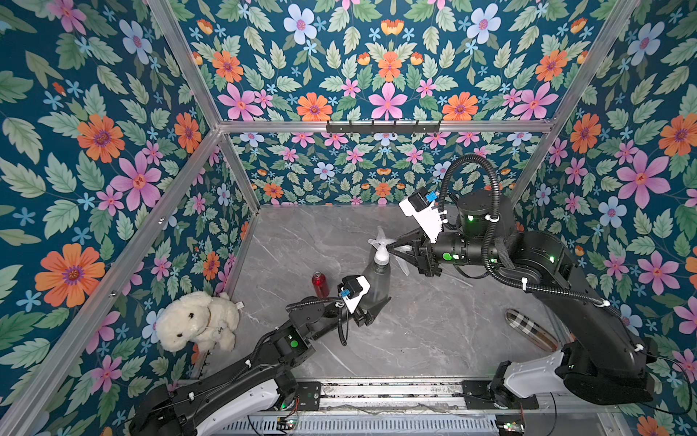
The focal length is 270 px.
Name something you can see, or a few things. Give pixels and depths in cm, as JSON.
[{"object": "metal base rail", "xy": [311, 395], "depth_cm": 75.2}, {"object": "small red object", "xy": [319, 280], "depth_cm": 88.0}, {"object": "cream plush teddy bear", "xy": [207, 322], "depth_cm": 77.0}, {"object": "striped oblong case", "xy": [516, 319], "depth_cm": 86.1}]
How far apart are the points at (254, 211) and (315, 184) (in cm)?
33.9
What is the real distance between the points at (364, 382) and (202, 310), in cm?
51.2
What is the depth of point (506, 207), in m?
0.360
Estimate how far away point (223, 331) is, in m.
0.815
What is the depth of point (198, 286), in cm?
88.3
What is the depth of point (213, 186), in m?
0.967
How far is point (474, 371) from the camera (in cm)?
80.0
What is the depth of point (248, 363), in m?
0.510
